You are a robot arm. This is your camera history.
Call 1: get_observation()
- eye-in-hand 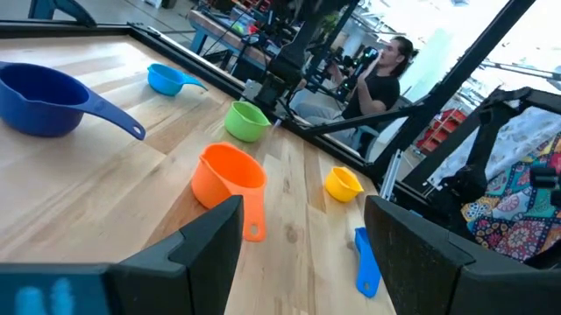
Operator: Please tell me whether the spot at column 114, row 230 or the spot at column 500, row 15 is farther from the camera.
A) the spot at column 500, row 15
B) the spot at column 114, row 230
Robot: A
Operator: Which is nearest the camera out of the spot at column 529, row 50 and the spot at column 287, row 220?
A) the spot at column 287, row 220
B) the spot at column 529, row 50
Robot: A
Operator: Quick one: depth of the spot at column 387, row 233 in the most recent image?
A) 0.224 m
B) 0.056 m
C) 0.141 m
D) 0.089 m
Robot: D
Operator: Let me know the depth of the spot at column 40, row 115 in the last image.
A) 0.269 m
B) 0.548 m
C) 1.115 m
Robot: A
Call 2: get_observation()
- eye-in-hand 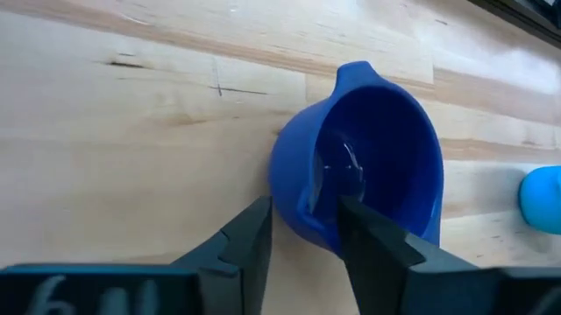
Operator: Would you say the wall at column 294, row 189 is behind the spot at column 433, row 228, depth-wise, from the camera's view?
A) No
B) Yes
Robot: A
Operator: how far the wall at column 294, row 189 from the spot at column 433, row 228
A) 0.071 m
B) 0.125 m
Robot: A
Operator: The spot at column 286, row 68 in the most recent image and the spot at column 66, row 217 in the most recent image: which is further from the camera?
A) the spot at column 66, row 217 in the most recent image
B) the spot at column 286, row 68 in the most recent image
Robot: B
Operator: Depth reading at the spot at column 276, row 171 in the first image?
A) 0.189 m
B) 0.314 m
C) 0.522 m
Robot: C
